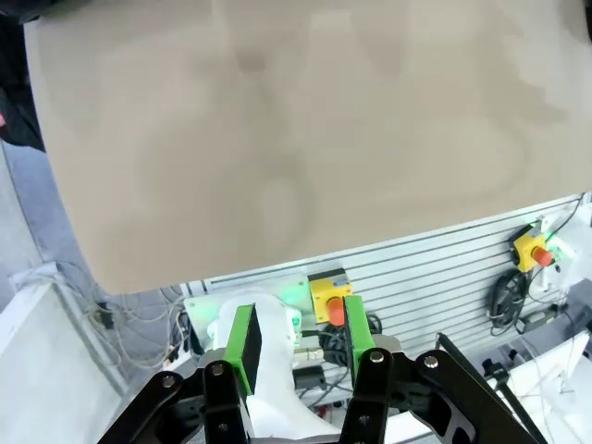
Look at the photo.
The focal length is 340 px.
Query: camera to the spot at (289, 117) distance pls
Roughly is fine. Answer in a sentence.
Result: The range from the camera to the spot at (289, 117) is 378 mm.
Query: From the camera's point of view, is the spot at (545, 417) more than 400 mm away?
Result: Yep.
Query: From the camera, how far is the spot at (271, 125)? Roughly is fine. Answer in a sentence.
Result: The estimated depth of the spot at (271, 125) from the camera is 380 mm.
